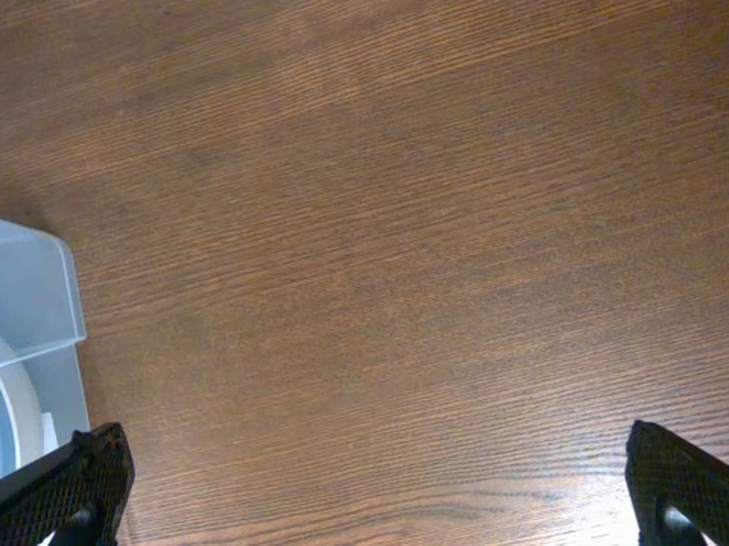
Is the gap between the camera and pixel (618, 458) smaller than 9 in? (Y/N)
N.
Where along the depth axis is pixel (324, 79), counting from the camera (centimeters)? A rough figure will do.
32 cm.
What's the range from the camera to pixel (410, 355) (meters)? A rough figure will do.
0.31 m.
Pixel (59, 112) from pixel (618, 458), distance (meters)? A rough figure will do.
0.42 m.
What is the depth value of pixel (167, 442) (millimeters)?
318 mm.
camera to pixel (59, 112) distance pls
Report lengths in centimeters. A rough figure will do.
33 cm.
